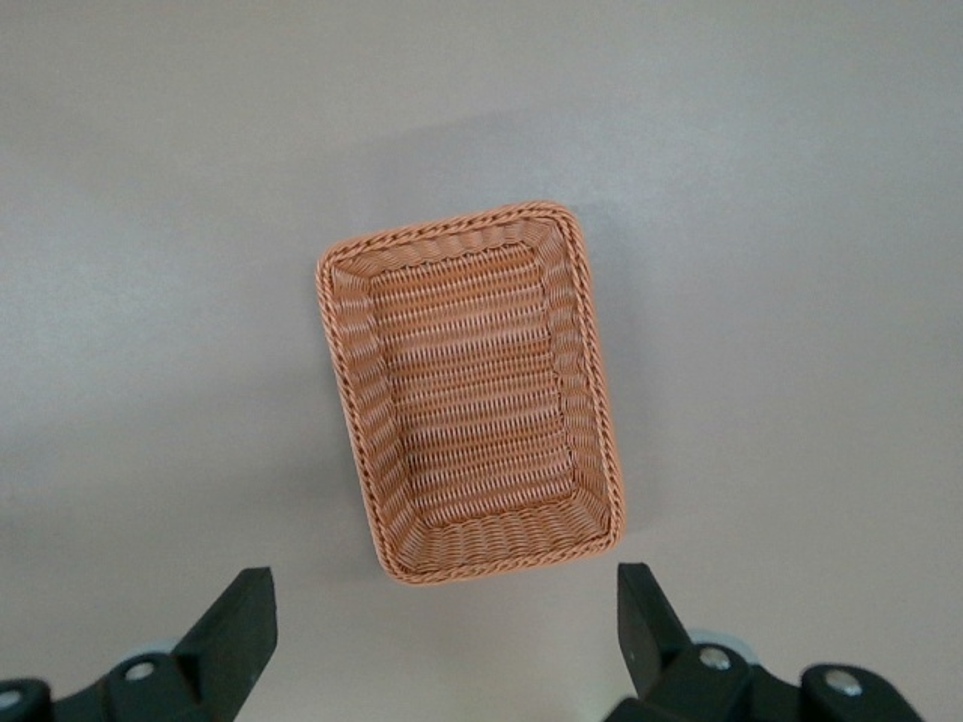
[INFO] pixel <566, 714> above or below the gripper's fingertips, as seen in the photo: below
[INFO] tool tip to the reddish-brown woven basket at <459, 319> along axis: 17.1 in
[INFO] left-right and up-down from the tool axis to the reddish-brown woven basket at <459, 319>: 0.4 in left; 2.1 in up
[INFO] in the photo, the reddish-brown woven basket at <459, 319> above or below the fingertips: above
